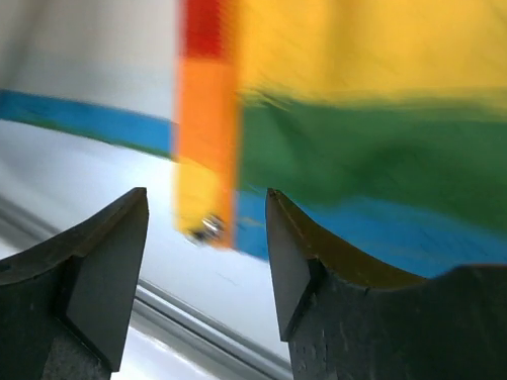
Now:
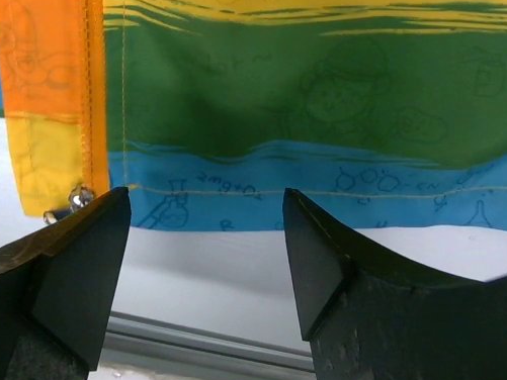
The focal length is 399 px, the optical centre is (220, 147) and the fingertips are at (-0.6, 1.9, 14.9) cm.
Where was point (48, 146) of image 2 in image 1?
[195, 182]
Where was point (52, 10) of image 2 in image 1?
[208, 95]
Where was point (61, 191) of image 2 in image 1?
[197, 214]
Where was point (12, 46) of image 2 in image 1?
[186, 117]
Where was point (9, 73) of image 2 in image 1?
[182, 133]
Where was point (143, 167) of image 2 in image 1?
[254, 204]
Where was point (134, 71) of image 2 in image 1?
[255, 136]
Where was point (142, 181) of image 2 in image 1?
[253, 215]
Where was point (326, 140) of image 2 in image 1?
[404, 201]
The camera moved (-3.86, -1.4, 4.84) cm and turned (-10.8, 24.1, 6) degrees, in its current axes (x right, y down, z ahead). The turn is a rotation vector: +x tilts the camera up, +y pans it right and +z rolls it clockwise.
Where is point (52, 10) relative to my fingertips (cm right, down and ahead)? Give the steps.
Match in image 1: (208, 95)
Lens distortion: small
With the camera's turn undone = (208, 95) rotated by (10.8, -24.1, -6) degrees = (10, 15)
Disparity in x = 10 − 52 = -42 px
Pixels from centre = 10 − 220 = -210 px
Depth = (focal length × move right − pixels from centre × move ahead) ÷ disparity = (399 × (-3.86) − (-210) × 4.84) ÷ (-42) = (-1540.14 − (-1016.4)) ÷ (-42) = -523.74 ÷ (-42) = 12.5 cm
Right of the camera = (x − centre x) × depth ÷ focal length = (52 − 220) × 12.5 ÷ 399 = -5.3 cm
Down from the camera = (y − centre y) × depth ÷ focal length = (10 − 147) × 12.5 ÷ 399 = -4.3 cm
Offset = (right, down, depth) − fingertips = (-5.3, -4.3, 12.5) − (-0.6, 1.9, 14.9) = (-4.7, -6.2, -2.4) cm
Would closing now pinch that exact spot? no
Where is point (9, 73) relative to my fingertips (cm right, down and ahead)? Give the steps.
Match in image 1: (182, 133)
Lens distortion: small, but the point shifts too little to triangulate reliably
Estimated depth ≈ 14.3 cm
Right of the camera = (x − centre x) × depth ÷ focal length = (9 − 220) × 14.3 ÷ 399 = -7.6 cm
Down from the camera = (y − centre y) × depth ÷ focal length = (73 − 147) × 14.3 ÷ 399 = -2.7 cm
Offset = (right, down, depth) − fingertips = (-7.6, -2.7, 14.3) − (-0.6, 1.9, 14.9) = (-7.0, -4.6, -0.6) cm
Would closing now pinch that exact spot? no
